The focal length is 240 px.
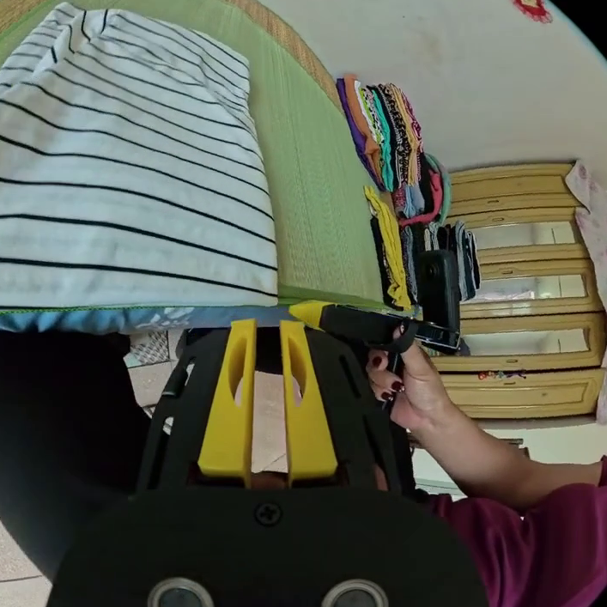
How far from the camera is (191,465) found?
0.174 feet

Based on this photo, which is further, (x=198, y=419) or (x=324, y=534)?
(x=198, y=419)

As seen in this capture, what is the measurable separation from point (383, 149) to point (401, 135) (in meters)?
0.136

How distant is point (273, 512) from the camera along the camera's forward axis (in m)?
0.042

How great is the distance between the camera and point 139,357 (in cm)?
86.8

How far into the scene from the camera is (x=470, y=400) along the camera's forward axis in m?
2.152

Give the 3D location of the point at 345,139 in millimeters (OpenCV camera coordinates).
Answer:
(223, -787, 1022)

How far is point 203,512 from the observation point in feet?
0.126

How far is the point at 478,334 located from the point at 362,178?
83.99 inches

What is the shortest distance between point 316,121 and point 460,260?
1.606 meters

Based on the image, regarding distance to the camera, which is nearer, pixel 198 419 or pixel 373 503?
pixel 373 503

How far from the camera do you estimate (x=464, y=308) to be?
7.597 ft

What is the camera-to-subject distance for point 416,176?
135.6cm

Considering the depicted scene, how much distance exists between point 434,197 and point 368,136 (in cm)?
102.9

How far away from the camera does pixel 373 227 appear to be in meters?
1.117

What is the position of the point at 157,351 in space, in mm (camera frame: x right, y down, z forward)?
(-660, 208, 942)

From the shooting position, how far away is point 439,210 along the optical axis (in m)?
1.867

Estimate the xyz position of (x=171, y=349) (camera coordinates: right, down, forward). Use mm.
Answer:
(-612, 203, 989)

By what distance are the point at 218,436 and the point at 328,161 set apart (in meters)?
0.853
